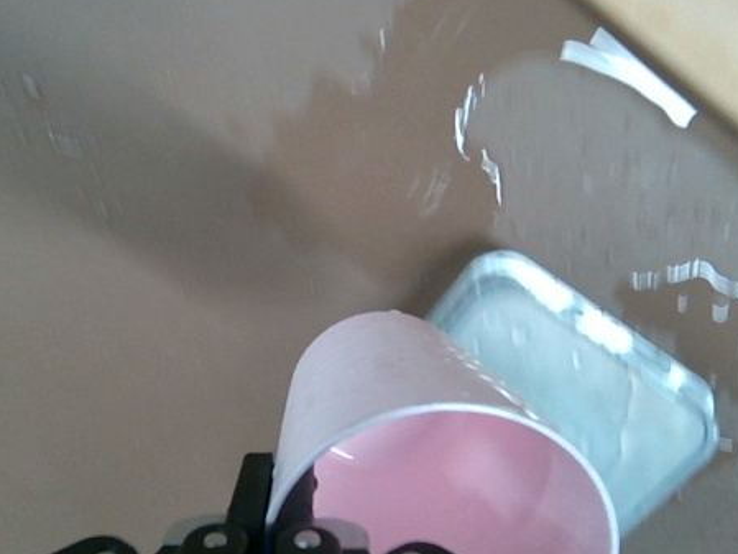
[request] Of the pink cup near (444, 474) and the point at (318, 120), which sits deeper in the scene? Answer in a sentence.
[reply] Of the pair the pink cup near (444, 474) and the point at (318, 120), the one farther out is the point at (318, 120).
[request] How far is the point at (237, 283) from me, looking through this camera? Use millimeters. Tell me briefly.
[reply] The point at (237, 283) sits 323 mm from the camera.
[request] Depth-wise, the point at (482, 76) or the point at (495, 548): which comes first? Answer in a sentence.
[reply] Of the point at (482, 76) and the point at (495, 548), the shallower in depth is the point at (495, 548).
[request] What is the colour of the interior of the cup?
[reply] The interior of the cup is pink.
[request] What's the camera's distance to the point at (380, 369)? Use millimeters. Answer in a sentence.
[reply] In this image, the depth of the point at (380, 369) is roughly 148 mm.
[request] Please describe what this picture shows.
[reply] The picture shows a pink cup at a black gripper, with a translucent rectangular container with rounded corners behind it on a brownish surface marked by dark patches and shiny reflections.
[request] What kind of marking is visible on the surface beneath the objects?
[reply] Dark, irregular patches with shiny reflections
